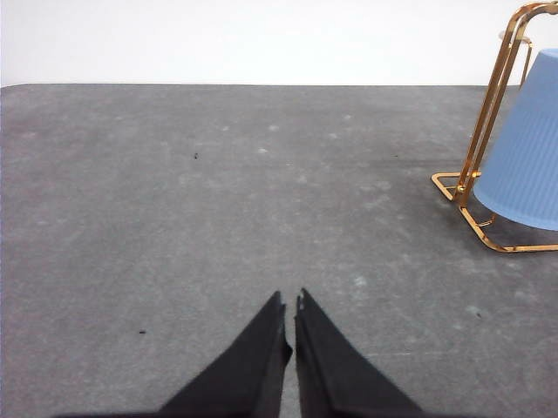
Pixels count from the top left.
depth of the cup at [527, 148] ... 27.2 cm.
sensor-to-spot at [246, 63] distance ... 67.8 cm.
estimated depth of the spot at [386, 206] ... 37.8 cm.
